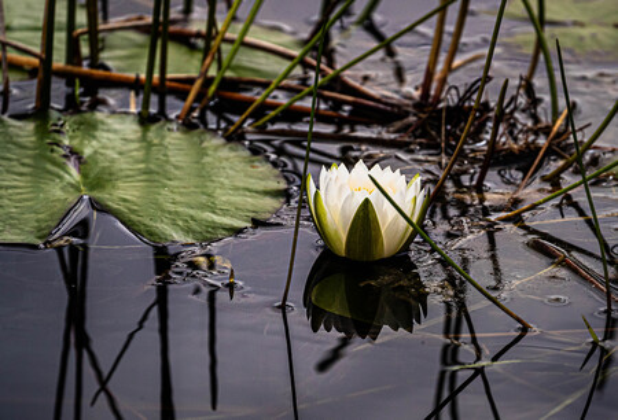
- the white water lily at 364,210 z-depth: 81.1 centimeters
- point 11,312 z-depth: 79.1 centimeters
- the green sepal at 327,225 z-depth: 84.6 centimeters
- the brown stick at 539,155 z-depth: 107.9 centimeters
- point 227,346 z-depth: 76.5 centimeters
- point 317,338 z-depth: 77.9 centimeters
